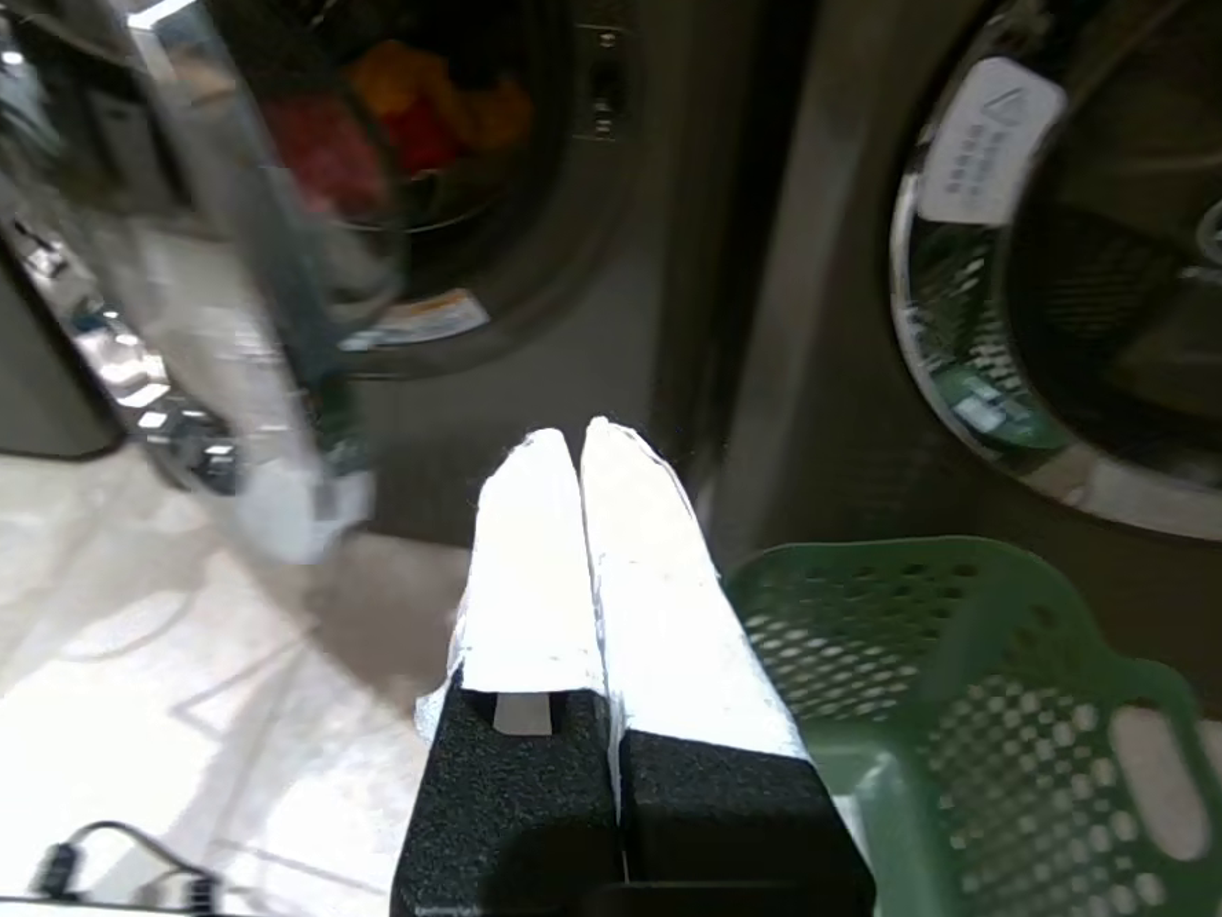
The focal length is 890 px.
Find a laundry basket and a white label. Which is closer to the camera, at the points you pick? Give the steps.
Laundry basket: at (948, 675), depth ≈ 77.1 cm
White label: at (1003, 110), depth ≈ 47.6 cm
Depths: 47.6 < 77.1
Answer: white label
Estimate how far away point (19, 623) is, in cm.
104.5
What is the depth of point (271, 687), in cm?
97.1
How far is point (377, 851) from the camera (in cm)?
85.5
